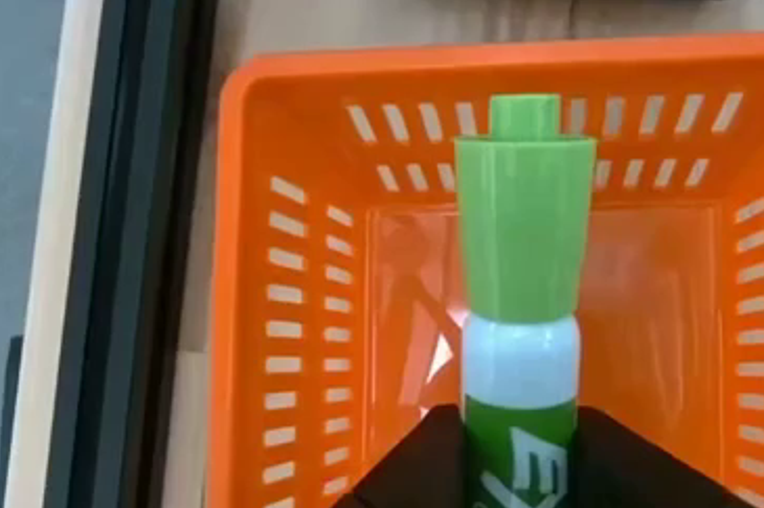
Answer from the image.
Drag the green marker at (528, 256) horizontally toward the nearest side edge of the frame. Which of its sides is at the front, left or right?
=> right
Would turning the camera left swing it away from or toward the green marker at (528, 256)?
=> away from
